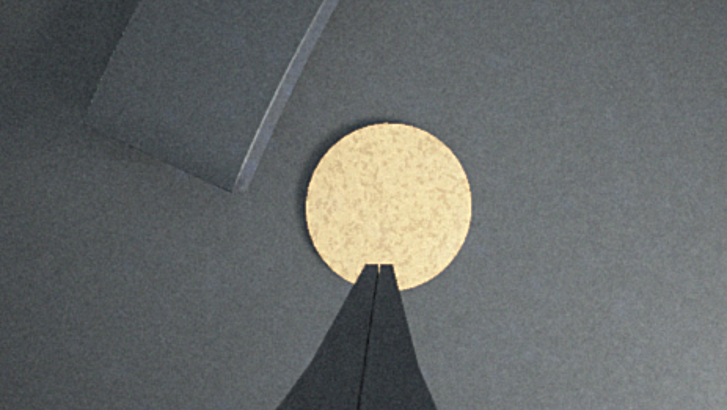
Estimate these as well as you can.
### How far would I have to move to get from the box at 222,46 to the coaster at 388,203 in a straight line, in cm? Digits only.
11.4

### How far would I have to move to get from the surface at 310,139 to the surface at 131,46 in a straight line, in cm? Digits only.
10.2

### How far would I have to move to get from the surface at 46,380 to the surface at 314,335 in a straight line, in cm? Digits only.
18.4

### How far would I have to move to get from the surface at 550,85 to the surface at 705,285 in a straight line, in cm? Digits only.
21.7

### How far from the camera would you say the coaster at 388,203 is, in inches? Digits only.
8.8

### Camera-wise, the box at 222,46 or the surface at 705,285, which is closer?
box at 222,46

